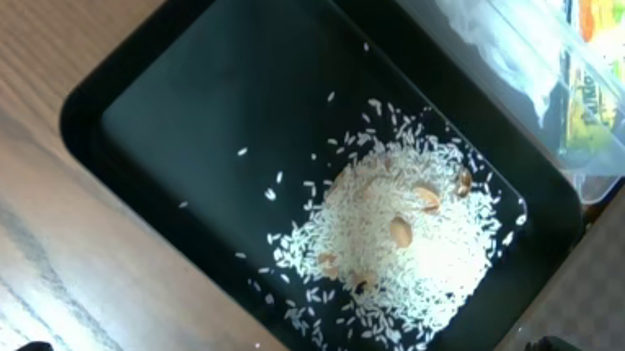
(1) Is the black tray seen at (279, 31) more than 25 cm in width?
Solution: no
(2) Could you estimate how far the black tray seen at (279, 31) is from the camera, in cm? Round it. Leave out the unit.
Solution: 33
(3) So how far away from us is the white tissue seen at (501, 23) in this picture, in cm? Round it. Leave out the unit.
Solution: 31
